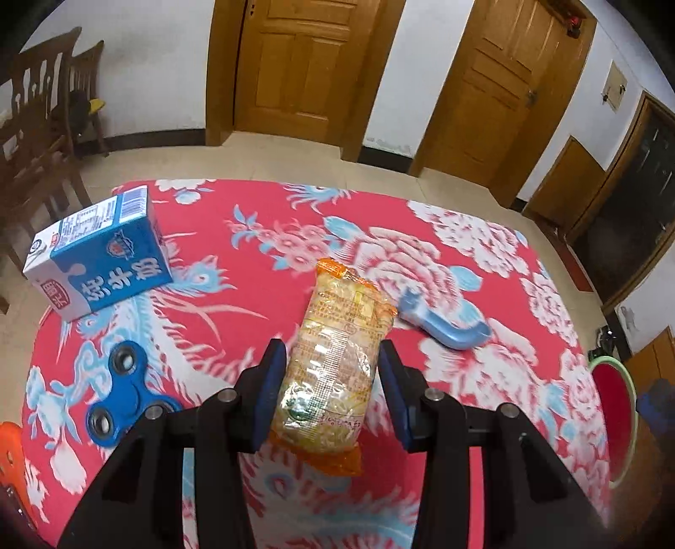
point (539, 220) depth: 179.3 centimeters
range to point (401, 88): 113.4 centimeters
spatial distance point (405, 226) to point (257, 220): 14.9 centimeters
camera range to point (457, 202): 153.1 centimeters
